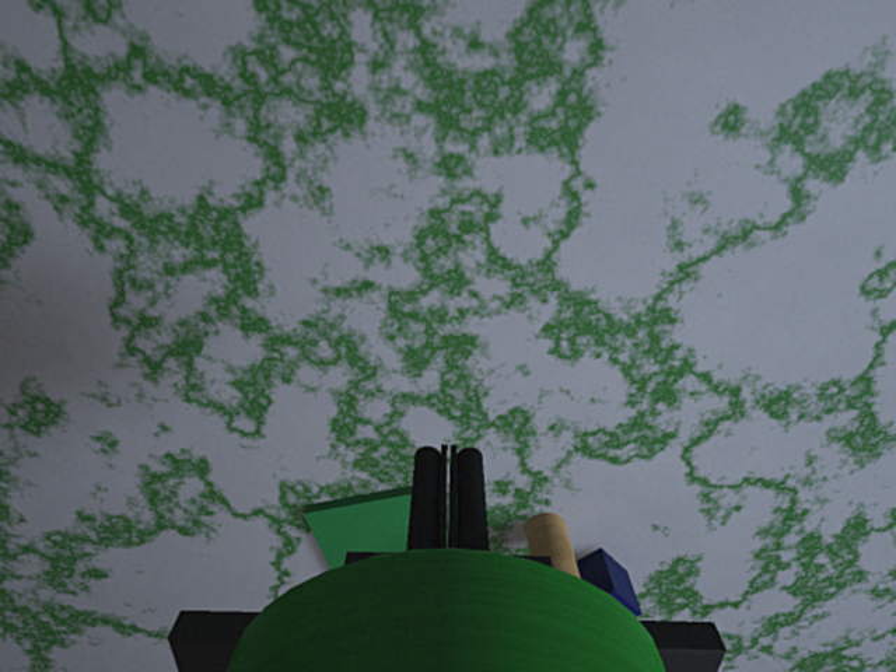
**Question:** From the wrist cam's point of view, where is the cube located at <609, 578> relative to the gripper's aim, horizontally and vertically?
a. right 84 mm and down 152 mm
b. left 84 mm and down 152 mm
c. right 84 mm and up 152 mm
d. left 84 mm and up 152 mm
**Answer:** a. right 84 mm and down 152 mm

**Question:** What planar move lines the claw up with the spot at pixel <447, 14>, no forward motion?
a. left 1 mm and down 105 mm
b. left 1 mm and up 105 mm
**Answer:** b. left 1 mm and up 105 mm

**Question:** wrist view, how much up or down to line the jaws with the tile located at <360, 524>?
a. down 123 mm
b. up 123 mm
**Answer:** a. down 123 mm

**Question:** Operator check: the tile located at <360, 524> left or right of TCP?
a. left
b. right
**Answer:** a. left

**Question:** How far ahead of the fingertips is the tile located at <360, 524>, measured along the gripper's pointing direction?
a. 168 mm
b. 99 mm
**Answer:** b. 99 mm

**Question:** Using the camera on the wrist, should the hand be nudged up or down to point right at the spot at pixel <391, 245>?
a. down
b. up
**Answer:** b. up

**Question:** Would the spot at pixel <391, 245> remain out ahead of the end effector after it moves 74 mm forward?
a. No
b. Yes
**Answer:** b. Yes

